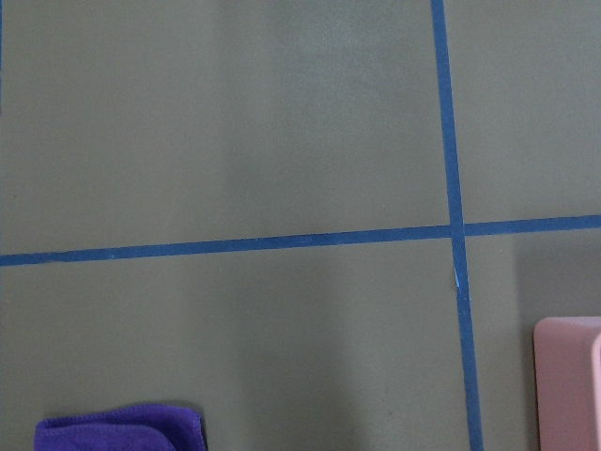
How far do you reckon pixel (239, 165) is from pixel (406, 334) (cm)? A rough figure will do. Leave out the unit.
19
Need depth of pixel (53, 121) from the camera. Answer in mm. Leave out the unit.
393
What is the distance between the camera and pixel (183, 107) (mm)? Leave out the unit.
379
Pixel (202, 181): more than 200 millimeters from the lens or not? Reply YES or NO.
YES.
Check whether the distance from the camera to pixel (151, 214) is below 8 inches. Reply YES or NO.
NO.
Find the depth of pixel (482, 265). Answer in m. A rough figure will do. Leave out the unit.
0.34
